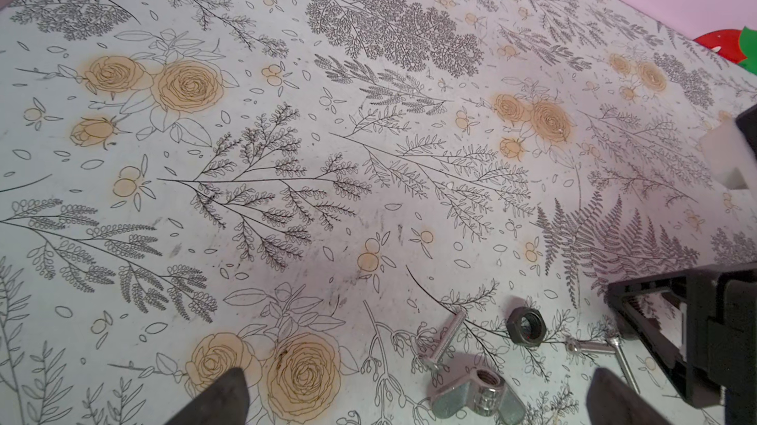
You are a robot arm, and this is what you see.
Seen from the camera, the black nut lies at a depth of 22 centimeters.
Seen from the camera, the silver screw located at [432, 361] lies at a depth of 20 centimeters.
